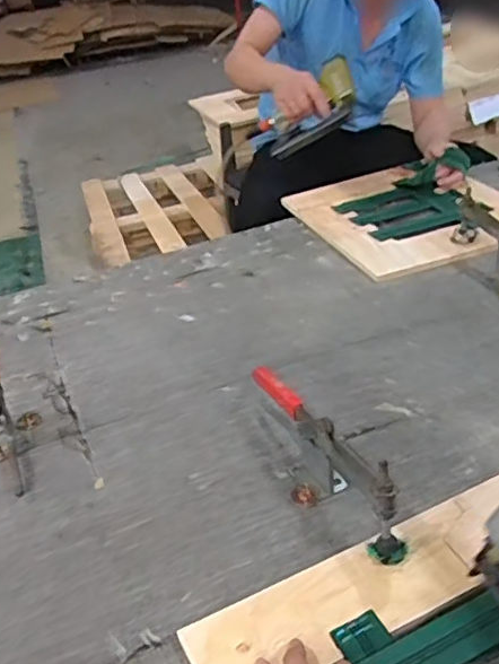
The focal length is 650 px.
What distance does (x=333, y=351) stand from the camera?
98.7cm

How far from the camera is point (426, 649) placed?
568 mm

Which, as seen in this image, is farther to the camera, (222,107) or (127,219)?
(127,219)

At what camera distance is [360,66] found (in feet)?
5.435

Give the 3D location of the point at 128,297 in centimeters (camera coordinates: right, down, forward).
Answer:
(-22.4, -6.3, 119.5)

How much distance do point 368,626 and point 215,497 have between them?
9.48 inches

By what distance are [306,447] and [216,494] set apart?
12.2 centimetres

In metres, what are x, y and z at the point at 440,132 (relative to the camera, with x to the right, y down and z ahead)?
(0.433, -0.450, 1.491)

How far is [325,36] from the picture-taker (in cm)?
156.7

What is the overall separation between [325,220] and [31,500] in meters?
0.828

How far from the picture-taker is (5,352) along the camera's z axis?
3.520 feet

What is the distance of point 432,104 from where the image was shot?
164.8cm

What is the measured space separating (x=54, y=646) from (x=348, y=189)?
3.787ft

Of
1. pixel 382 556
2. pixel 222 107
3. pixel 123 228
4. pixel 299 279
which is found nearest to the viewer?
pixel 382 556

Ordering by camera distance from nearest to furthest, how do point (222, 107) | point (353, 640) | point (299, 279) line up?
point (353, 640) < point (299, 279) < point (222, 107)

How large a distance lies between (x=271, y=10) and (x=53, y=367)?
99.8 centimetres

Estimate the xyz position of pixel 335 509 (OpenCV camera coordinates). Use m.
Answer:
(0.099, 0.204, 0.735)

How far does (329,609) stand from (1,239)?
251.4cm

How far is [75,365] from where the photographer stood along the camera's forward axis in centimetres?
102.9

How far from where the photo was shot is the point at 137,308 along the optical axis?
115.8 centimetres

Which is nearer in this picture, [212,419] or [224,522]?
[224,522]

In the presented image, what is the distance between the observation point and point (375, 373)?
3.067 ft

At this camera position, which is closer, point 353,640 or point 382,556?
point 353,640
